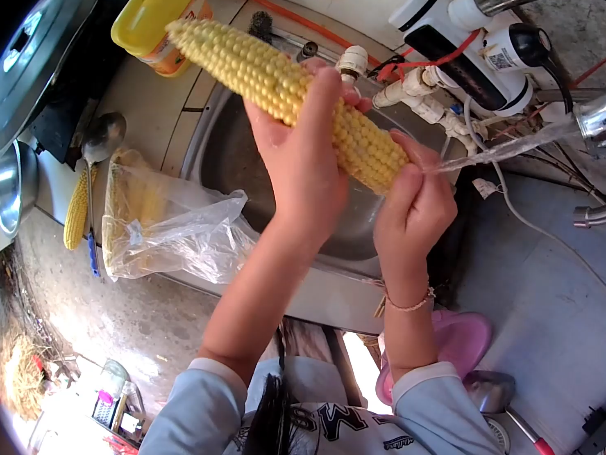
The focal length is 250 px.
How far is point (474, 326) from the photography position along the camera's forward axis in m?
0.57

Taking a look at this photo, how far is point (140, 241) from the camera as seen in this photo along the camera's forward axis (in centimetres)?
37.4

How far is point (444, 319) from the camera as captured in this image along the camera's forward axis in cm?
50.5

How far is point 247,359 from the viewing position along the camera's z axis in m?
0.24

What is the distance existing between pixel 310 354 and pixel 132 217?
0.44 meters

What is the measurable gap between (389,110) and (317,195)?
1.312 ft

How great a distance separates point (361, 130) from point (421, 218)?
0.254 ft

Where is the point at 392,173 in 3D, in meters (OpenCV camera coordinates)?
(0.064, -0.040, 0.172)

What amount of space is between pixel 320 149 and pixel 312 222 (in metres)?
0.05

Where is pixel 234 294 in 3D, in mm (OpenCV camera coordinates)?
(-65, 61, 225)

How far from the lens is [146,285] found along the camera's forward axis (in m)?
1.25

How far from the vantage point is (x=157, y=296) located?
129.0 cm

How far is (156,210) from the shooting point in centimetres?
40.2

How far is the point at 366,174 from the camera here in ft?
0.57

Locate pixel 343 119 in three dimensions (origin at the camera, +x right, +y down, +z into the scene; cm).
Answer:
(2.3, -6.8, 14.8)

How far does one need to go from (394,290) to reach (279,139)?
6.92 inches

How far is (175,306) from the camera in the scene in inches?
49.42
